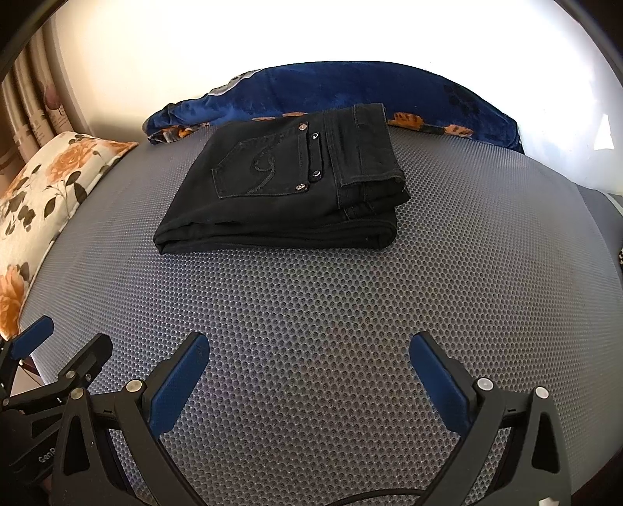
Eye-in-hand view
Query: What's the distance from my viewpoint to the black jeans @ [280, 183]? (Unit: centimeters) Reply in plain English.
Result: Around 23.9 cm.
Query: Order the dark blue blanket @ [351, 86] and the spot at pixel [461, 356] by distance to the camera: which is closest? Reply in plain English.
Result: The spot at pixel [461, 356] sits closer.
Query: depth of the spot at pixel [265, 235]
(Unit: centimeters) Reply in plain English.
Result: Somewhere near 21.7 cm.
Query: For my depth test, please say which of the spot at pixel [196, 457] and the spot at pixel [431, 132] is the farther object. Reply in plain English.
Result: The farther one is the spot at pixel [431, 132].
Query: How much farther off is the spot at pixel [466, 99] than the spot at pixel [341, 228]? (Unit: centimeters) Reply in plain English.
Result: Something like 7.2 cm.
Query: Can you measure the dark blue blanket @ [351, 86] to the black jeans @ [280, 183]? (Unit: centimeters) Reply in plain English.
Result: My estimate is 24.2 cm.
Query: Tell me how far into the scene the spot at pixel [470, 313] sits, measured from the camera. (Unit: centimeters) Reply in plain English.
Result: It's 17.1 cm away.
